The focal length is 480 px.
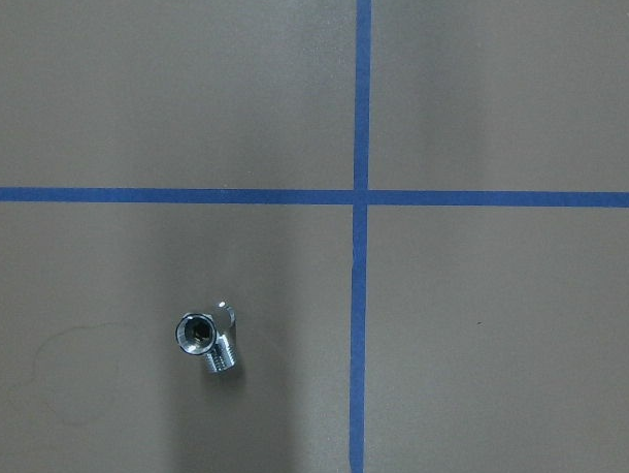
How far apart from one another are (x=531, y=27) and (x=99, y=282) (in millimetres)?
344

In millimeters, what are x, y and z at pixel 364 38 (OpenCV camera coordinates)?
(34, -134, 323)

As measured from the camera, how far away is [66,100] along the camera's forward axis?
1.097ft

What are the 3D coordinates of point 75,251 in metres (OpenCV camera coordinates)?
(-0.168, 0.011, 0.337)

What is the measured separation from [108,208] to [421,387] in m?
0.25

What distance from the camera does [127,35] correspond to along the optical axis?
13.04 inches

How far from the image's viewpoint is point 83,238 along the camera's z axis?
1.103 ft

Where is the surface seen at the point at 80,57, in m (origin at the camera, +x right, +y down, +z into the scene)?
(-0.163, -0.125, 0.333)

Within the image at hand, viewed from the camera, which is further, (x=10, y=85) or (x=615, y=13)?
(x=10, y=85)

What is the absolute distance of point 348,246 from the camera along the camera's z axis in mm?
327

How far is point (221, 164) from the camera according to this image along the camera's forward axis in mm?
330

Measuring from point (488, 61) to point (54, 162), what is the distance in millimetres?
308

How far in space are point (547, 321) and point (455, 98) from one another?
0.16m

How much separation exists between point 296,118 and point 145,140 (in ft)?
0.35

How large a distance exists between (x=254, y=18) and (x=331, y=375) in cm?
25.2

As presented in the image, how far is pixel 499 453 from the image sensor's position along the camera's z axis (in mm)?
325

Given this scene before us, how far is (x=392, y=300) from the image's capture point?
32.6 centimetres

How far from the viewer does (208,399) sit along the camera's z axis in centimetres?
33.4

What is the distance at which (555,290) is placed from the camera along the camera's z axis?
321mm
